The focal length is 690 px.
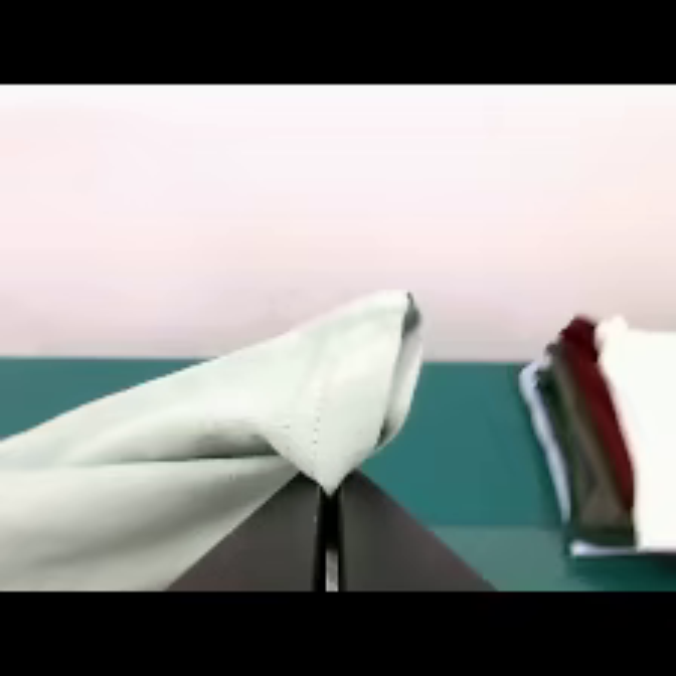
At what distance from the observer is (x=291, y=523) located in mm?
127

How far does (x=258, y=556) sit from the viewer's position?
4.49 inches

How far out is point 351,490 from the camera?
5.72 inches

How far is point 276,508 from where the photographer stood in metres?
0.136

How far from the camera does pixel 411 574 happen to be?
0.350 ft

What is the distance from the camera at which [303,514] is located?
133 millimetres
